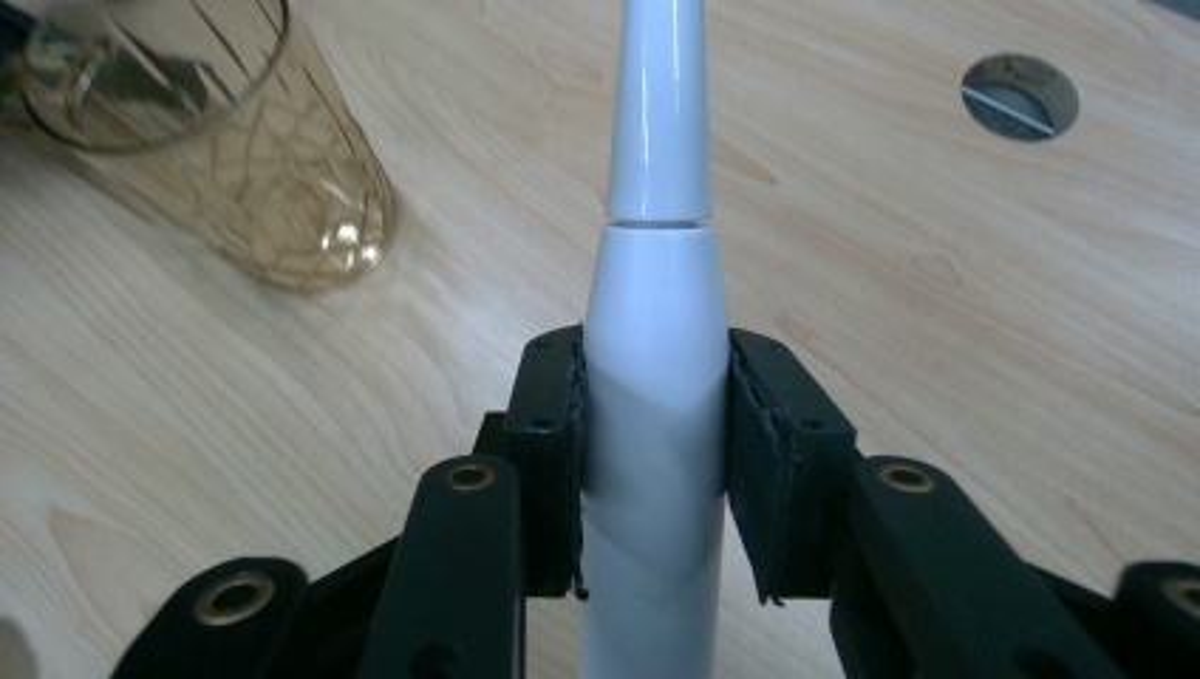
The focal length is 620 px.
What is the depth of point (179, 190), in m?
0.181
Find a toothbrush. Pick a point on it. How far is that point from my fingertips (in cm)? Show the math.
Where the fingertips would meet: pixel (647, 374), depth: about 11.2 cm
Toothbrush: pixel (655, 326), depth: about 8.6 cm
Ahead = object depth - fingertip depth = 8.6 - 11.2 = -2.6 cm
Right of the fingertips: about -0.1 cm
Down from the fingertips: about -0.8 cm
Distance = sqrt(ahead^2 + right^2 + down^2) = sqrt((-2.6)^2 + (-0.1)^2 + (-0.8)^2) = 2.7 cm
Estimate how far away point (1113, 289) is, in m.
0.240
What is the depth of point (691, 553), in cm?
9.4
